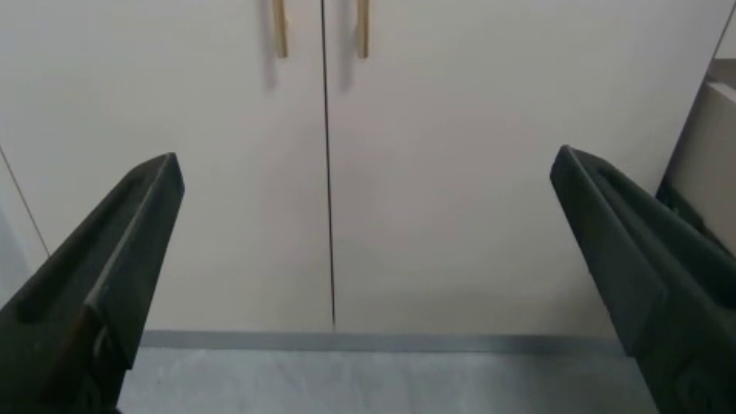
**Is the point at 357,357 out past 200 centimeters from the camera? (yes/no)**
No

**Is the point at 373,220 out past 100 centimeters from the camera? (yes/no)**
No

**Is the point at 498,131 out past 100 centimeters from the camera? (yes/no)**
No

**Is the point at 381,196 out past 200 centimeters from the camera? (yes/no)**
No

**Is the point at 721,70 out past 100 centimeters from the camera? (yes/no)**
No

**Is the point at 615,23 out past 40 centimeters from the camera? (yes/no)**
Yes

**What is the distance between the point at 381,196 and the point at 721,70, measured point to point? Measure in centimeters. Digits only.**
40.1

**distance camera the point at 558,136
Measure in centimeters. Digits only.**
58.7

